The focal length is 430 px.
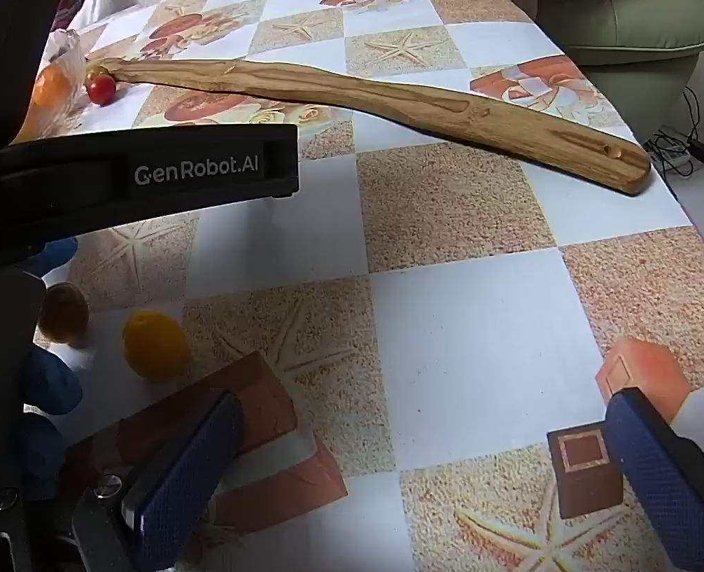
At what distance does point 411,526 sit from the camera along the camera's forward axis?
0.315ft

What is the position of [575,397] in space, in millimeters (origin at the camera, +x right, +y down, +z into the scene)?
(62, 32, 107)

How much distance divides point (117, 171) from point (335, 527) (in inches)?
3.88

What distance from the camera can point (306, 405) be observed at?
0.119 metres

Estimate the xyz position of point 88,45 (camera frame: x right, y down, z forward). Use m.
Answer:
(-0.295, -0.245, 0.343)

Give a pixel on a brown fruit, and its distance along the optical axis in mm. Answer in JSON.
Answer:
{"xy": [61, 314], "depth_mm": 129}

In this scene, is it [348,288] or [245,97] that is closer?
[348,288]

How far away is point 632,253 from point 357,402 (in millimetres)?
107

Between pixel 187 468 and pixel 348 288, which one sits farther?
pixel 348 288

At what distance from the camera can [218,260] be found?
0.154 meters

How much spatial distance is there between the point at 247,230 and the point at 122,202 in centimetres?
7.8

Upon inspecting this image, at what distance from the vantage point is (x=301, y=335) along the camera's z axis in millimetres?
133

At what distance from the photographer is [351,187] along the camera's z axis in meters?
0.166

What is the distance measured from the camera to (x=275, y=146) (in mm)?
113

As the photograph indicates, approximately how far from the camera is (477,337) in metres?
0.123

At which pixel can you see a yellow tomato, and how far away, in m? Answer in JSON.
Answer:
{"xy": [155, 344], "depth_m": 0.120}

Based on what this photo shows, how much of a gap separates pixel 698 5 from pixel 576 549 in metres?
0.844

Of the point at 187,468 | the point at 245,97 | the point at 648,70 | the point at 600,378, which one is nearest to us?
the point at 187,468

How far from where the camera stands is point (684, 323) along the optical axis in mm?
110
